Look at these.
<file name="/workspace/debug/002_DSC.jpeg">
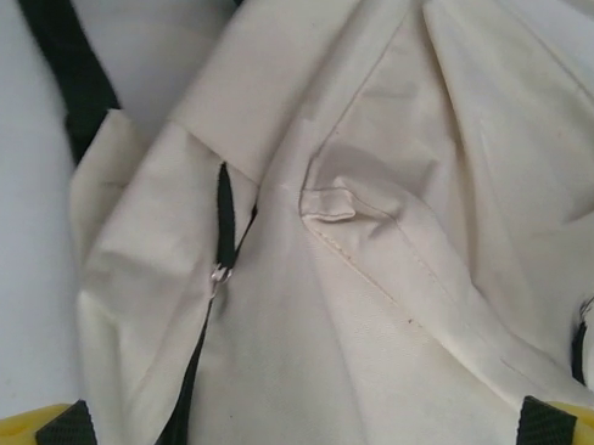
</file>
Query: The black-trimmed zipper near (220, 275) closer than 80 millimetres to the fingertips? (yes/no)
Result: no
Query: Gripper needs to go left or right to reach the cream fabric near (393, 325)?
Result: right
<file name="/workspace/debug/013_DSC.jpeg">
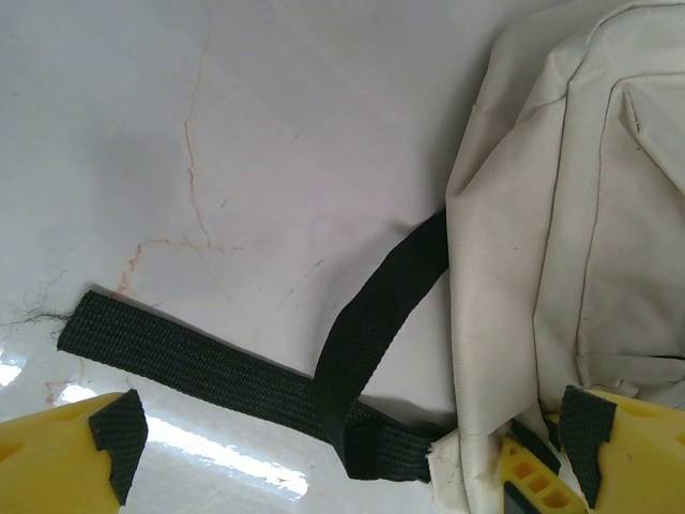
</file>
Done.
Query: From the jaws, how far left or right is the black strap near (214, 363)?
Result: left 56 millimetres
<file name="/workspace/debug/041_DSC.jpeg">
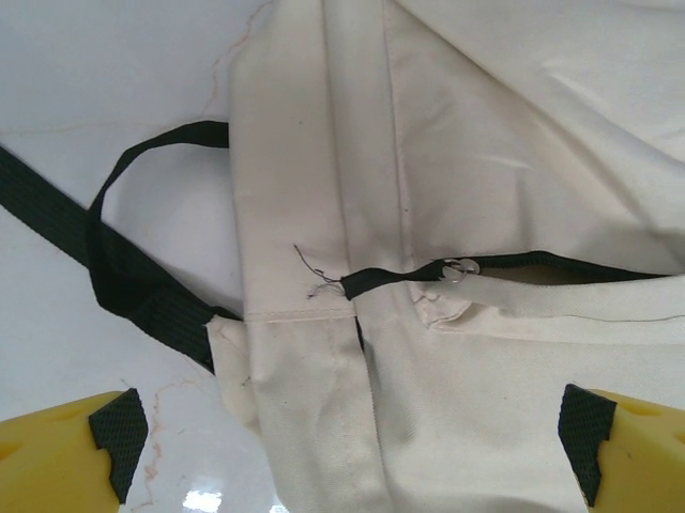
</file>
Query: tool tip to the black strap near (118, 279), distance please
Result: ~171 millimetres
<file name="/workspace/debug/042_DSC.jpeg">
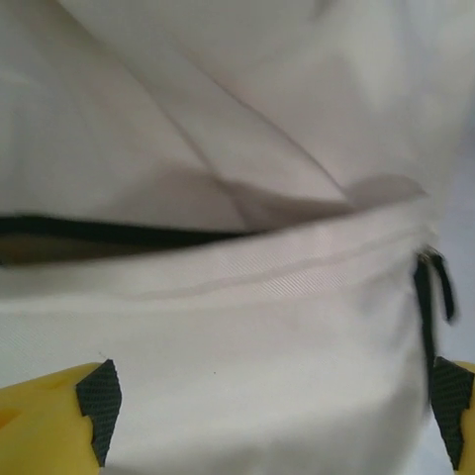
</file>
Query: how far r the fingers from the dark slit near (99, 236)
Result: ~75 millimetres
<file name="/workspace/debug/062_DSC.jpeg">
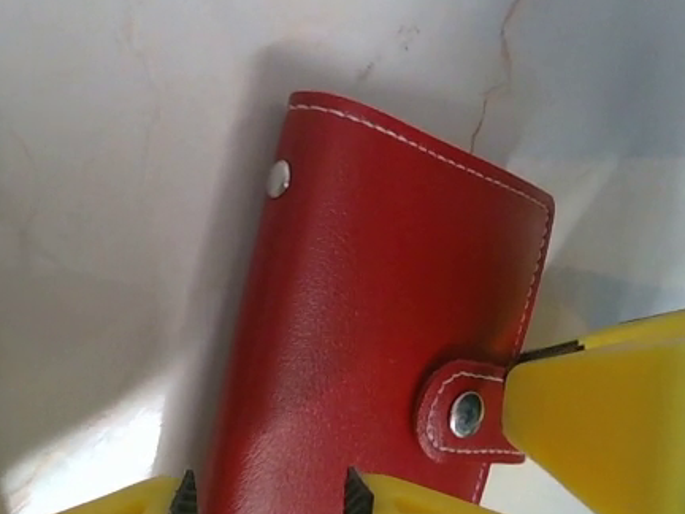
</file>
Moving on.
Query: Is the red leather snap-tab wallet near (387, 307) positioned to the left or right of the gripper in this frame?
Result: right
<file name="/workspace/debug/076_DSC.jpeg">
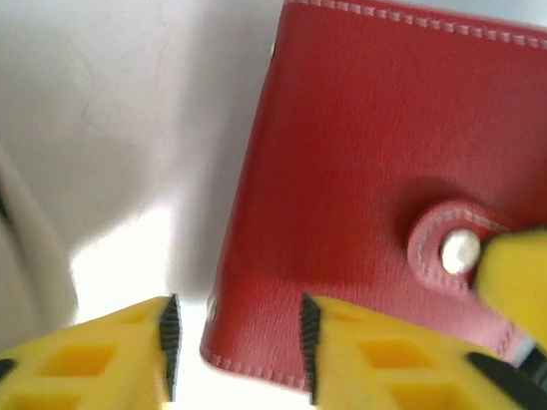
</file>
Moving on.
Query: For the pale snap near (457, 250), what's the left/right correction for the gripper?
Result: right 50 millimetres
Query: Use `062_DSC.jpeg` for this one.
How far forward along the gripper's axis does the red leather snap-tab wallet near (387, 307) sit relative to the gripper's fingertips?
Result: ~36 millimetres
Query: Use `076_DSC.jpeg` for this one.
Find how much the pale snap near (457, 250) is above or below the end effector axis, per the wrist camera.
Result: up 16 millimetres
